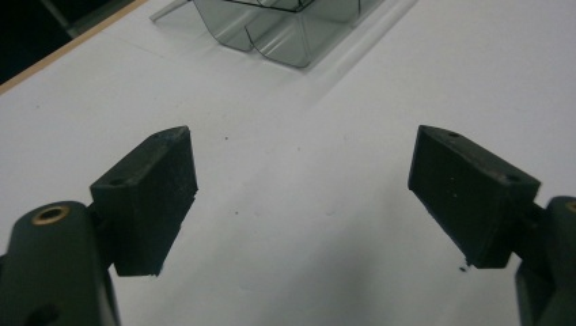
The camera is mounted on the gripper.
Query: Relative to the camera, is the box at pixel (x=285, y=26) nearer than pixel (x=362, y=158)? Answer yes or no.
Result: no
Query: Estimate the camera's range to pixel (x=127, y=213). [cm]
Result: It's 7.0 centimeters away.
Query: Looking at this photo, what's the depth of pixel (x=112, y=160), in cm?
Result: Close to 20.5 centimeters.
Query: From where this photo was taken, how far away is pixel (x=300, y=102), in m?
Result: 0.194 meters from the camera.
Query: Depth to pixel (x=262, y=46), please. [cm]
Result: That's 22.7 centimeters.
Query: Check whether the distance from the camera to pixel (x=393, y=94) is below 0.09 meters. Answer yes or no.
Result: no
